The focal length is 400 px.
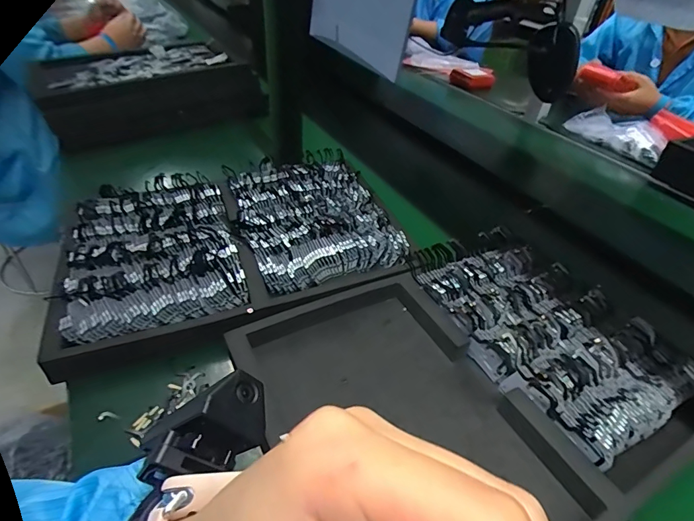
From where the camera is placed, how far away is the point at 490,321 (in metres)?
0.435

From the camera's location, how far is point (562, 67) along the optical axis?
36.60 inches

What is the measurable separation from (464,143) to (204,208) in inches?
32.57

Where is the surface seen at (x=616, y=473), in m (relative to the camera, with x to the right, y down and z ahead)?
(0.233, 0.184, 0.348)

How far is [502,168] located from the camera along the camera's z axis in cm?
106.8

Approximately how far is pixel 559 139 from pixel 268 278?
2.815 ft

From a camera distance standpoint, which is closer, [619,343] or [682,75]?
[619,343]

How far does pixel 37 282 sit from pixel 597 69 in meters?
1.876

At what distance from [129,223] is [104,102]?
14.77 inches

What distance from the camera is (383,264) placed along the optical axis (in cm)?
52.9

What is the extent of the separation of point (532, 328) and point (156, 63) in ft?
2.896

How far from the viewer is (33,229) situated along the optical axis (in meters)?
1.155

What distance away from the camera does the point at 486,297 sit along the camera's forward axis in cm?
45.9

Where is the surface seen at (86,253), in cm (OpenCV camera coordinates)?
(-31.1, -0.8, 48.1)

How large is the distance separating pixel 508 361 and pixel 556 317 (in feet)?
0.295

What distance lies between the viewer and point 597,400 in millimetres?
368

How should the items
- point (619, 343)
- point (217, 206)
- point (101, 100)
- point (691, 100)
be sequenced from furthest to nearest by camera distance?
point (691, 100) → point (101, 100) → point (217, 206) → point (619, 343)

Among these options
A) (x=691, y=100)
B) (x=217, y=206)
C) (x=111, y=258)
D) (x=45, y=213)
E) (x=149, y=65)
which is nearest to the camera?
(x=111, y=258)

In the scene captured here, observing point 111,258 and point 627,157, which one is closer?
point 111,258

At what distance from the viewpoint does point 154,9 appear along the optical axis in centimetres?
136.8

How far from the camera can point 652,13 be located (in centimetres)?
75.8

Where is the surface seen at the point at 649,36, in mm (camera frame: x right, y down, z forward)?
(861, -637, 1145)

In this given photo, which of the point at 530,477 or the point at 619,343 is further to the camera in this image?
the point at 619,343
